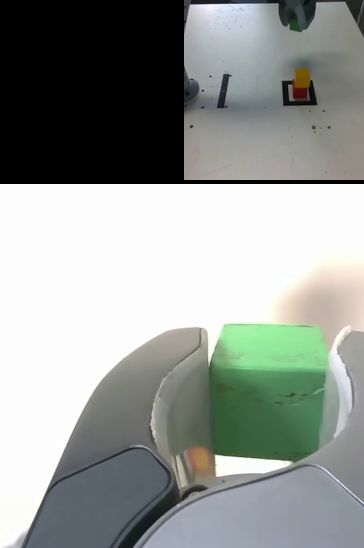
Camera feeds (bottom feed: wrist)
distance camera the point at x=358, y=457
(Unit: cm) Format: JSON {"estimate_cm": 6.1}
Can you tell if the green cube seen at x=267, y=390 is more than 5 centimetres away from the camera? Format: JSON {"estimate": true}
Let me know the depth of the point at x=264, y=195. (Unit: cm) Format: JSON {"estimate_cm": 23.2}
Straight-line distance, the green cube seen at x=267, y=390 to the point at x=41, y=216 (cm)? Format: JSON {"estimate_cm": 23.5}
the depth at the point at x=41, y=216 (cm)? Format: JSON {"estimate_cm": 27.0}
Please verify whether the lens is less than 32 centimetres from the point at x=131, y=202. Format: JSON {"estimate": true}
